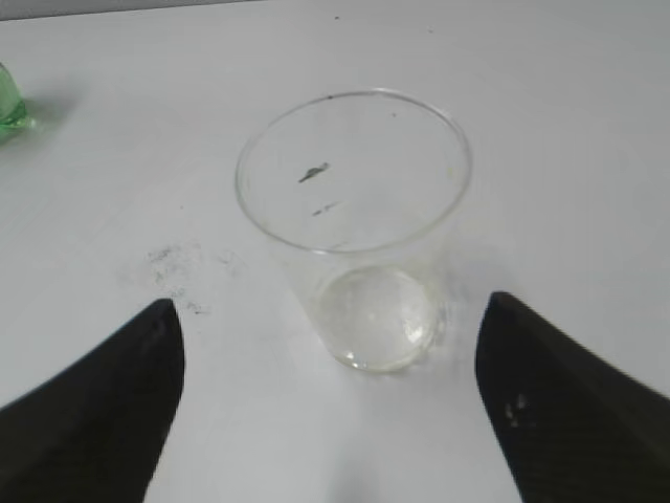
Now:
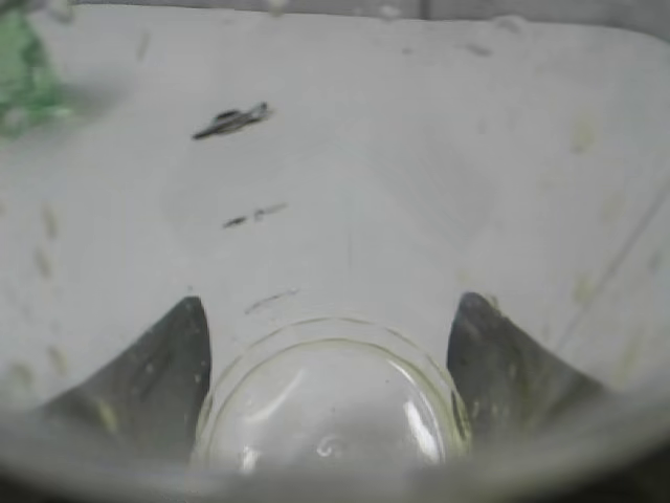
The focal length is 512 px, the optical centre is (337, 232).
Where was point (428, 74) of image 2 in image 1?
[269, 49]
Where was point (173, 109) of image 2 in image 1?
[76, 117]
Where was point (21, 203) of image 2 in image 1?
out of view
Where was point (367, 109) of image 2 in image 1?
[229, 86]
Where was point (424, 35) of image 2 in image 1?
[261, 15]
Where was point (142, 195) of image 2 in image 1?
[77, 187]
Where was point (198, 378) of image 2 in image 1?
on the gripper
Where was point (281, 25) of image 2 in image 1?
[143, 27]
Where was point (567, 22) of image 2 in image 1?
out of view
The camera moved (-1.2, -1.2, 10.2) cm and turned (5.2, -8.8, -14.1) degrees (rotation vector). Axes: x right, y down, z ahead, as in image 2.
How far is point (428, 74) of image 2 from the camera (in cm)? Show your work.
In image 1: (269, 49)
Lens distortion: small
Corrected for the turn = (269, 49) rotated by (-5.2, 8.8, 14.1) degrees = (388, 99)
Disparity in x = 388 - 428 = -40 px
Pixels from centre = 388 - 337 = 51 px
Depth = (focal length * move right - pixels from centre * move ahead) / disparity = (512 * (-1.2) - 51 * 10.2) / (-40) = (-614.4 - 520.2) / (-40) = -1134.6 / (-40) = 28.4 cm
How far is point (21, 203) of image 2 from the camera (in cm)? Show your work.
In image 1: out of view, so can't triangulate
Estimated depth ~ 22.8 cm
